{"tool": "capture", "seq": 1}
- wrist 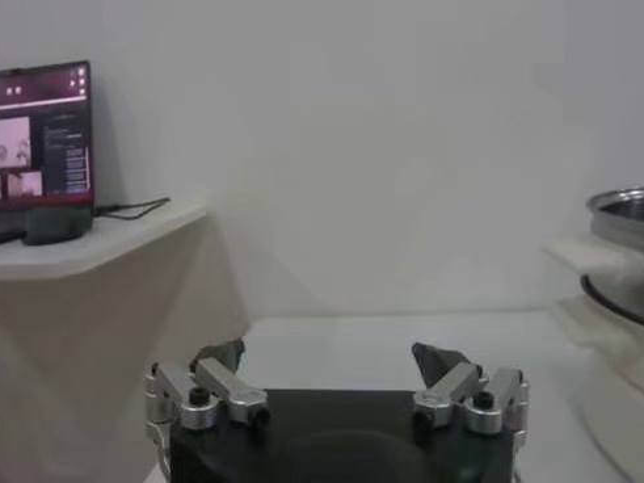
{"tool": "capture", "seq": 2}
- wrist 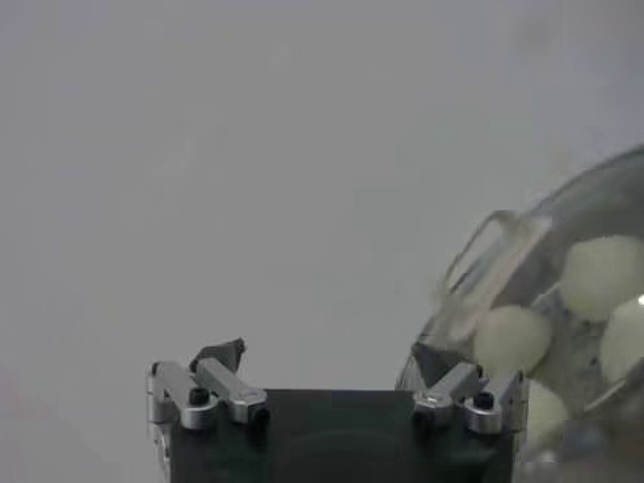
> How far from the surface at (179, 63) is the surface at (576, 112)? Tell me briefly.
Just about 655 mm.
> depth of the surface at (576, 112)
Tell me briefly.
About 720 mm from the camera.
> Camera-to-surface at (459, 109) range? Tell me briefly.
Roughly 705 mm.
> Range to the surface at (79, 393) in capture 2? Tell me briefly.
610 mm from the camera.
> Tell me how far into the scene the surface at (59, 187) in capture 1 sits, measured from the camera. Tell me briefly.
Looks like 712 mm.
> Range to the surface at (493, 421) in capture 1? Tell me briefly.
I'd say 148 mm.
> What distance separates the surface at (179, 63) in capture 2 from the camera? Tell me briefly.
It's roughly 680 mm from the lens.
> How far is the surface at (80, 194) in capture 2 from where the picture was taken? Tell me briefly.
I'd estimate 647 mm.
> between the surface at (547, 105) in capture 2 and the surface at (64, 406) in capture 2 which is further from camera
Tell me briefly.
That would be the surface at (547, 105) in capture 2.
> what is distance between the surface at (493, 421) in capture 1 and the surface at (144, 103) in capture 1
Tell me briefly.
They're about 744 mm apart.
